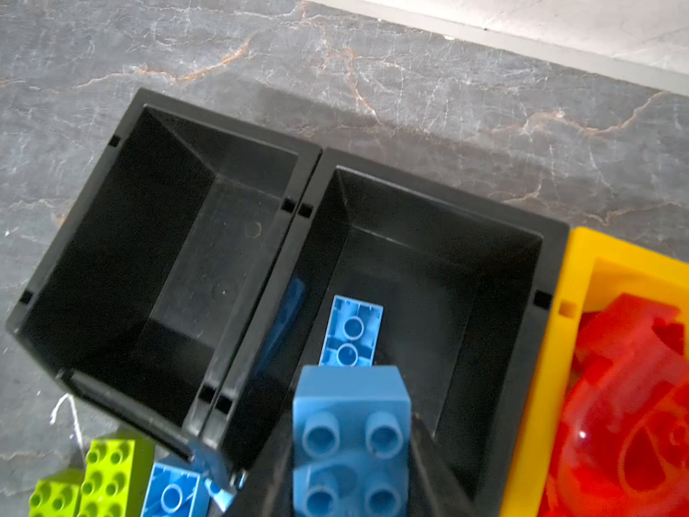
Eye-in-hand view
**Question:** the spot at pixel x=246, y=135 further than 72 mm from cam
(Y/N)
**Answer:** Y

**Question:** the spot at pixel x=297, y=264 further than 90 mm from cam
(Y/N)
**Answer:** Y

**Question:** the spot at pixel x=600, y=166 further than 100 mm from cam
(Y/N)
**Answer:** Y

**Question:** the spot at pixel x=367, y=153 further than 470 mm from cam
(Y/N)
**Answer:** N

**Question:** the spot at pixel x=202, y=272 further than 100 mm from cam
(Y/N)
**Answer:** Y

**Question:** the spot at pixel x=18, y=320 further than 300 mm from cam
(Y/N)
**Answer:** N

